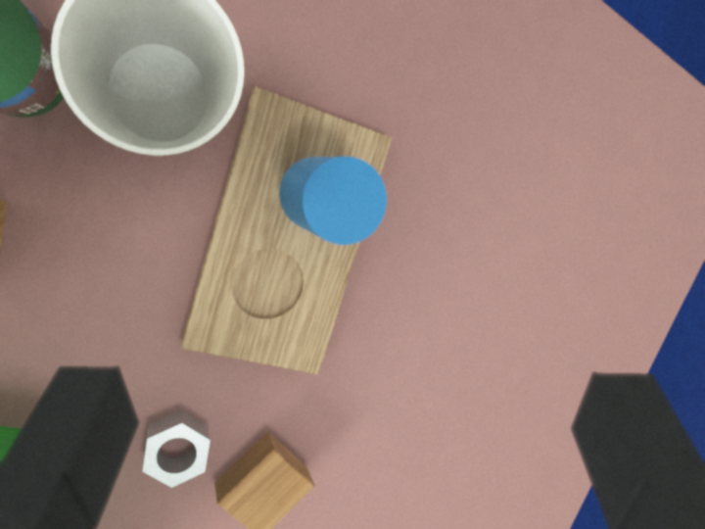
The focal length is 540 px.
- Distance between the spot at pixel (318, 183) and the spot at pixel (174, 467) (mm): 179
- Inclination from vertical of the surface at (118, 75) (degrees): 90
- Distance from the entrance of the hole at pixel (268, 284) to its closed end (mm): 4
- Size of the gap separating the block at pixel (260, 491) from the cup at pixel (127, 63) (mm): 170
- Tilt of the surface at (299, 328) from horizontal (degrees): 0
